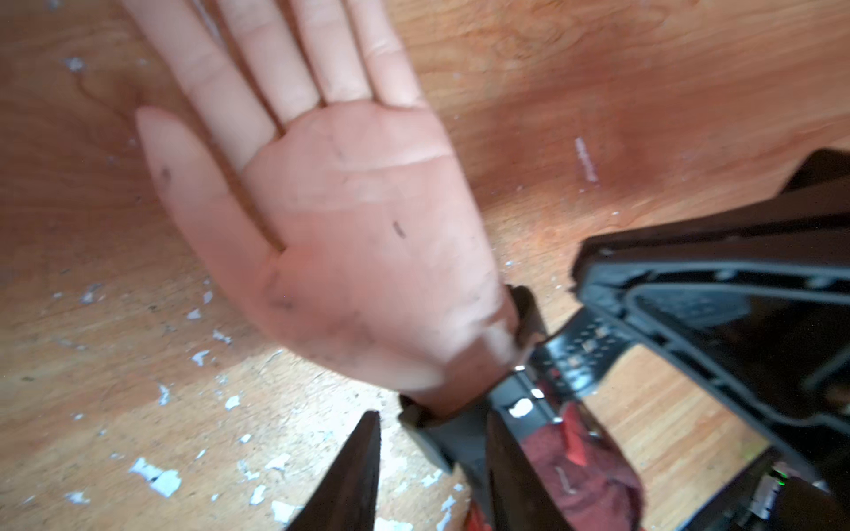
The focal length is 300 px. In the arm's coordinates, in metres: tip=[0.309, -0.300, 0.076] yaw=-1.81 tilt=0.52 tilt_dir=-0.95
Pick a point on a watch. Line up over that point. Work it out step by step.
Watch: at (447, 436)
Going straight down, the gripper lands at: (416, 401)
Error right in the picture ≈ 0.008 m
Error up in the picture ≈ -0.009 m
Picture right, in the arm's axes = (cos(yaw), sin(yaw)) = (cos(-1.81), sin(-1.81)) = (-0.237, -0.972)
Picture up, in the arm's axes = (-sin(yaw), cos(yaw)) = (0.972, -0.237)
Move = error right * picture right + error up * picture up = 0.008 * (-0.237, -0.972) + (-0.009) * (0.972, -0.237) = (-0.011, -0.006) m
Goal = tip + move = (0.309, -0.300) + (-0.011, -0.006) = (0.298, -0.306) m
Distance to move = sqrt((-0.011)^2 + (-0.006)^2) = 0.013 m
Already lined up (within 0.02 m)? 0.013 < 0.02, so yes
